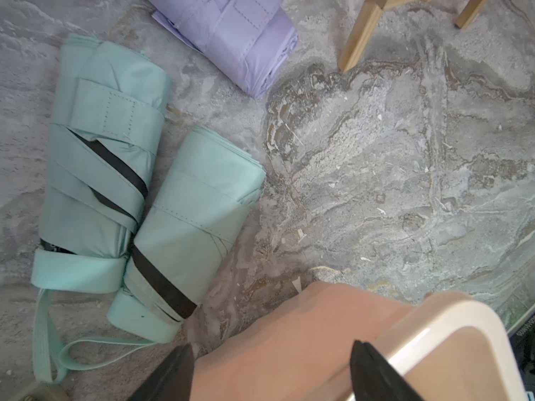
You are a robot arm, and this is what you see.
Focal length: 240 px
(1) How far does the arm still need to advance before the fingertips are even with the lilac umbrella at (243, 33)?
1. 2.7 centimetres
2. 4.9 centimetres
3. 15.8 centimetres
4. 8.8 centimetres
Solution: 3
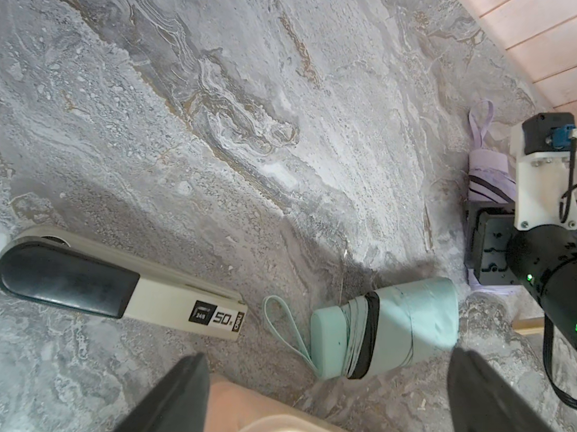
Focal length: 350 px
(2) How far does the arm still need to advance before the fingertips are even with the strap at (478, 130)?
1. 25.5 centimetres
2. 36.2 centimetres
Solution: 2
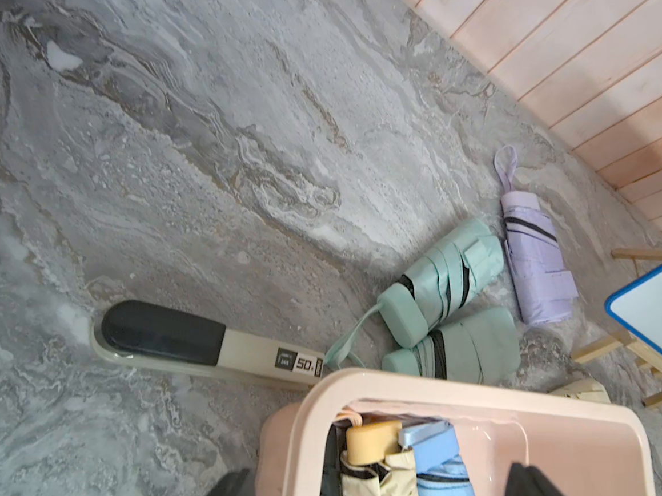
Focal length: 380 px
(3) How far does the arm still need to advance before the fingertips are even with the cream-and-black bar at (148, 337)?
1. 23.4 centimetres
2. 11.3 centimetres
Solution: 2
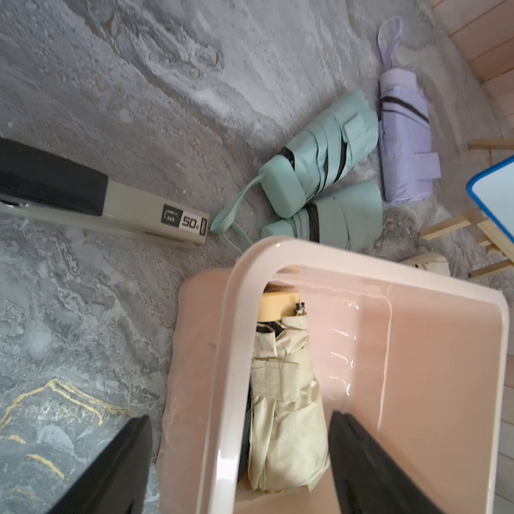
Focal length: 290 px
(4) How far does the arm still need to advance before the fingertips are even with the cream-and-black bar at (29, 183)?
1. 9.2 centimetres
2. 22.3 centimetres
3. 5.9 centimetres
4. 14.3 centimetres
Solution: 1
